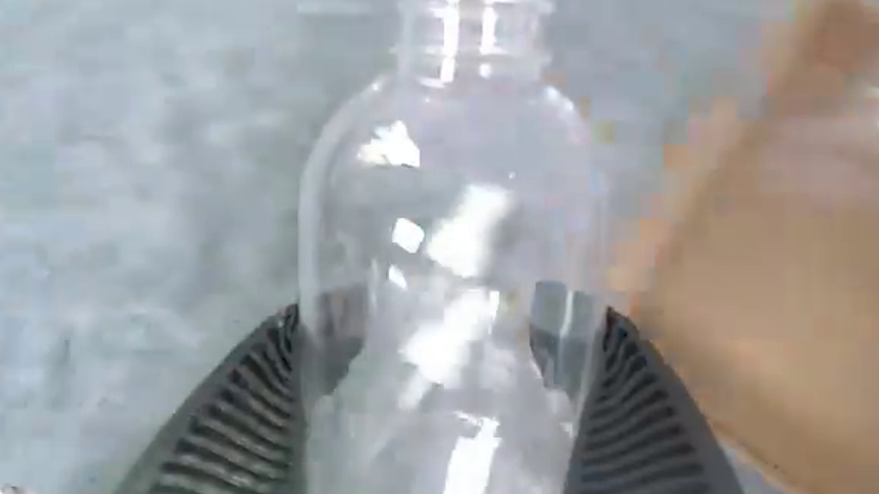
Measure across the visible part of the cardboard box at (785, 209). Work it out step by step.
Real size ≈ 18.8 cm
Opposite edges: (785, 22), (785, 488)
Apparent size = 488 − 22 = 466 px
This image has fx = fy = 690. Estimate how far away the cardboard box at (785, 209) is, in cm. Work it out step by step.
Depth = focal length × real size ÷ apparent size = 690 × 18.8 ÷ 466 = 27.8 cm
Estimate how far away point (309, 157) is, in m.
0.29
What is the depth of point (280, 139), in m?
0.29
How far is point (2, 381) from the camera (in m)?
0.29
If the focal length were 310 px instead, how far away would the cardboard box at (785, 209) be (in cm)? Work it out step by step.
Depth = focal length × real size ÷ apparent size = 310 × 18.8 ÷ 466 = 12.5 cm
